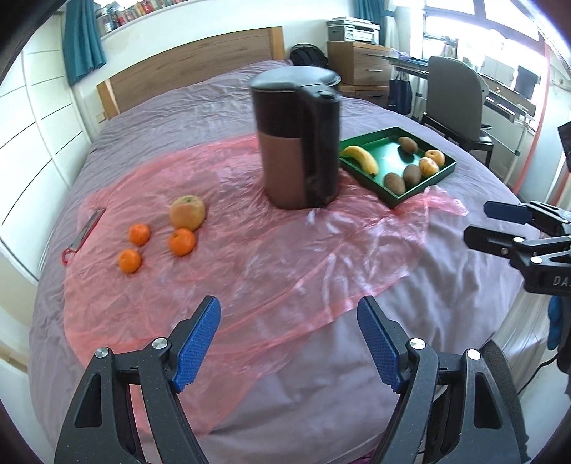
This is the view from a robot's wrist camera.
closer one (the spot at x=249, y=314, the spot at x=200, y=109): The spot at x=249, y=314
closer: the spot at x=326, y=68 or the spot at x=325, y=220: The spot at x=325, y=220
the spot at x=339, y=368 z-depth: 0.21 m
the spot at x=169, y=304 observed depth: 0.28 m
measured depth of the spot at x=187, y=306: 0.27 m
